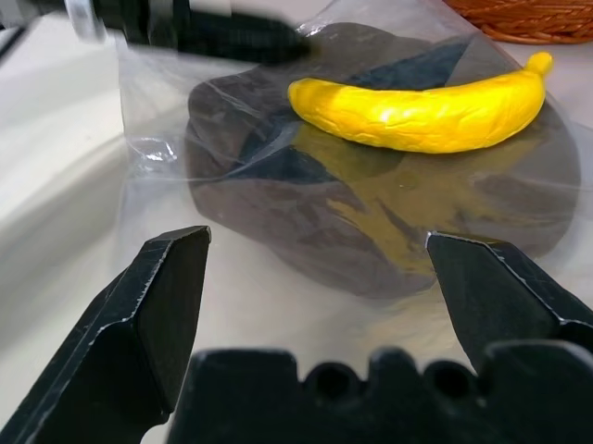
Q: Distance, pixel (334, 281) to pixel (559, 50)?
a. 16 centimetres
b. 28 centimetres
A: b. 28 centimetres
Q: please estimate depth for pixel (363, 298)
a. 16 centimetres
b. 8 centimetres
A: a. 16 centimetres
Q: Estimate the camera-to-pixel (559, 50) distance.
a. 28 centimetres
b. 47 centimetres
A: a. 28 centimetres
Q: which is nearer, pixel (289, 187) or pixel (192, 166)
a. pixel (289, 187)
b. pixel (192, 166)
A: a. pixel (289, 187)
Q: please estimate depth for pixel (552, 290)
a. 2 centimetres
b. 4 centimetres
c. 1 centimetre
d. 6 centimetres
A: d. 6 centimetres
